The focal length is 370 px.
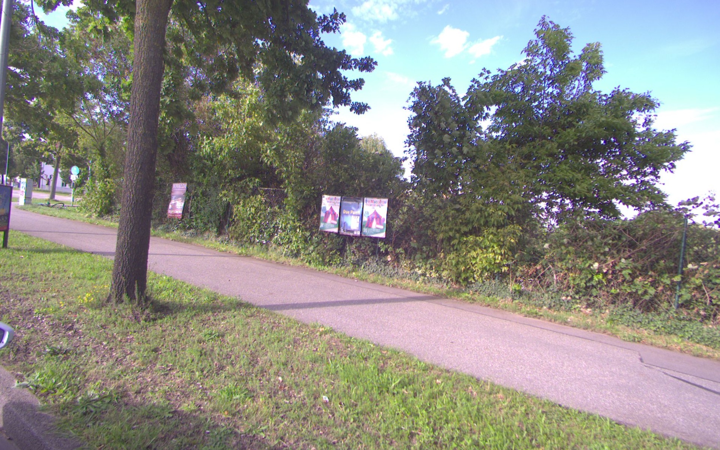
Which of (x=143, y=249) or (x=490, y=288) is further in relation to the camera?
(x=490, y=288)

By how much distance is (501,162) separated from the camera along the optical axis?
8.32 meters

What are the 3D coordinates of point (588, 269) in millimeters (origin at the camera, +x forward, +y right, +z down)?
(6365, 3901, 560)

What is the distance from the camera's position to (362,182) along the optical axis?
8854 mm

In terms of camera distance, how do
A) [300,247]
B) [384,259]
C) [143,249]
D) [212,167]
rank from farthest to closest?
[212,167] → [300,247] → [384,259] → [143,249]

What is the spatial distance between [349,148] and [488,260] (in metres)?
4.55

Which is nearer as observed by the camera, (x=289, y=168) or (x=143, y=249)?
(x=143, y=249)

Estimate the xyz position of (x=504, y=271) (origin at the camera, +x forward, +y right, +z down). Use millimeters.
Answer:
(7282, 2805, 695)

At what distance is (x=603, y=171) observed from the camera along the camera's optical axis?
29.3 ft

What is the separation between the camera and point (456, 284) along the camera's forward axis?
757 centimetres

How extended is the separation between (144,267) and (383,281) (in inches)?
183

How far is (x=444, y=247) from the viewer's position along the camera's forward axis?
7994 millimetres

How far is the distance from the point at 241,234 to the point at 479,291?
698 centimetres

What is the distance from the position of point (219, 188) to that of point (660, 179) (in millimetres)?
11462

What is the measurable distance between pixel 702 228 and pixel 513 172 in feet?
9.88

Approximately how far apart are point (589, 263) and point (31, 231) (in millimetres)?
14282

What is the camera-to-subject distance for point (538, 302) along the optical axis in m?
6.61

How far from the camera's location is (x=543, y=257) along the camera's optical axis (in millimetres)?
7866

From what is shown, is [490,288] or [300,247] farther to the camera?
[300,247]

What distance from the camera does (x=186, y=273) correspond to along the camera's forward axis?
276 inches

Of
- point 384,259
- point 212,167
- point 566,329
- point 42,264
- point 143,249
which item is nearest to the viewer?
point 143,249

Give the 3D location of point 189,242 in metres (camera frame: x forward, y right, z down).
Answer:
(11.47, -5.35, 0.23)

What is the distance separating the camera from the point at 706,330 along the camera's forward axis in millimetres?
5447
